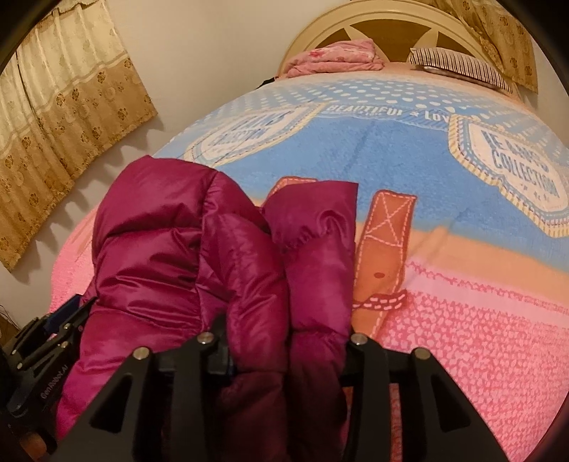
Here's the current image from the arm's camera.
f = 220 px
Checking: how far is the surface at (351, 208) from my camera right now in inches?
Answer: 4.1 in.
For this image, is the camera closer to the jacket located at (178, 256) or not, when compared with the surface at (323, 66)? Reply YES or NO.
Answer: YES.
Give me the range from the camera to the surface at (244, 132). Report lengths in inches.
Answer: 17.4 in.
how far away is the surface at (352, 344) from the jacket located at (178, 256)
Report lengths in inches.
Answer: 3.5 in.
